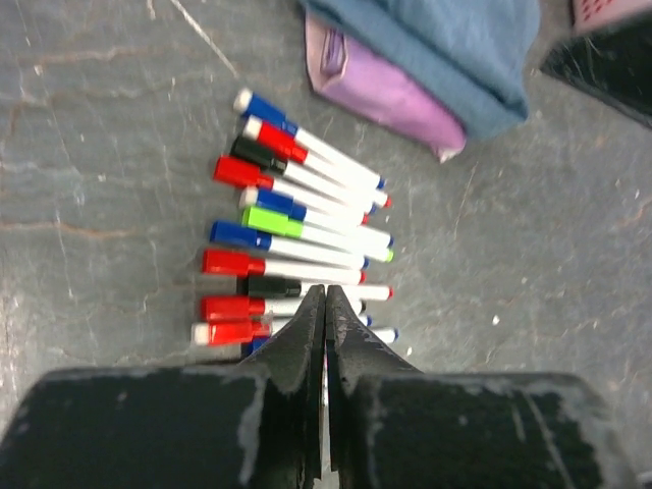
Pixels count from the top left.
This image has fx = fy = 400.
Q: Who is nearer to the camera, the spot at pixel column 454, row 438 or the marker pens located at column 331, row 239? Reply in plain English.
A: Of the spot at pixel column 454, row 438 and the marker pens located at column 331, row 239, the one in front from the camera's view is the spot at pixel column 454, row 438.
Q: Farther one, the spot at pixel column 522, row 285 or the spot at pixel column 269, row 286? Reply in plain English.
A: Comparing how far the spot at pixel column 522, row 285 and the spot at pixel column 269, row 286 are from the camera, the farther is the spot at pixel column 522, row 285.
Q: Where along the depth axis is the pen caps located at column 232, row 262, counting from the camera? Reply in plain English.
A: The scene depth at the pen caps located at column 232, row 262 is 21.7 centimeters.
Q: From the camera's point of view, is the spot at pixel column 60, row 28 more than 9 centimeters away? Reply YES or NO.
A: YES
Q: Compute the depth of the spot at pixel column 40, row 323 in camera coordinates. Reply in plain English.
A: Looking through the camera, the spot at pixel column 40, row 323 is about 18.1 centimeters away.
